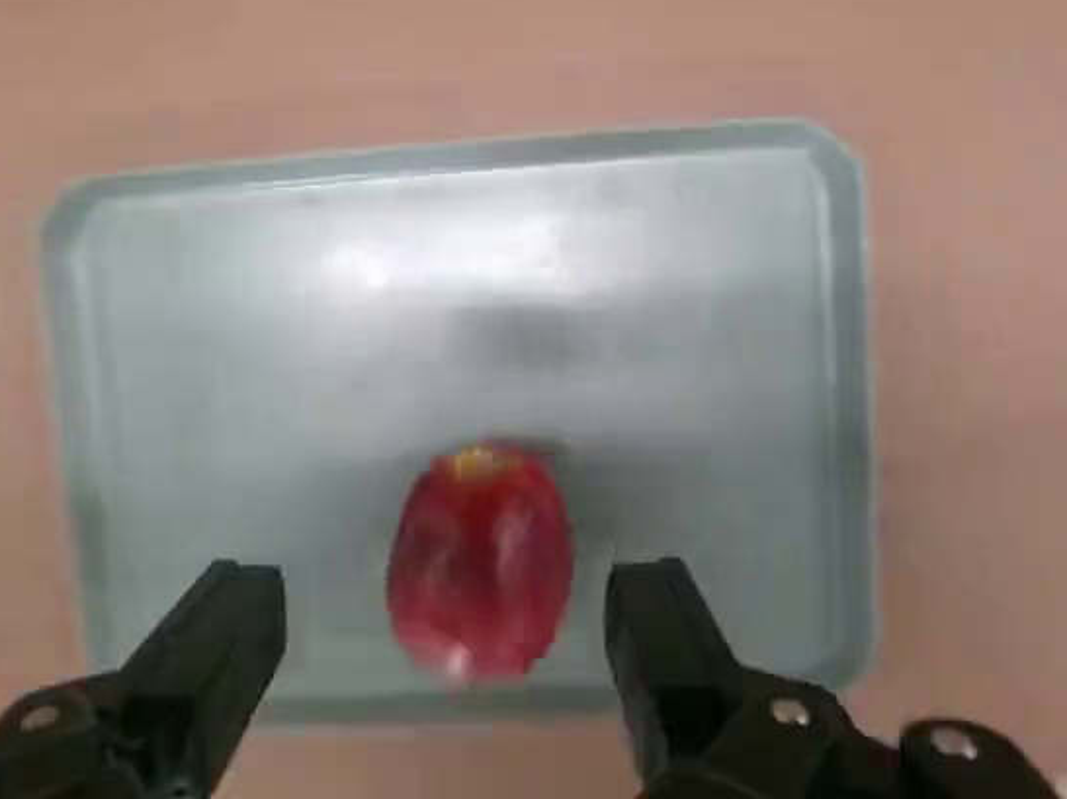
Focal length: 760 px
From the image, the width of the gray tray is estimated at 255 mm.
In camera coordinates, the red apple has a depth of 260 mm.
The span of the gray tray along its longest direction is 363 mm.
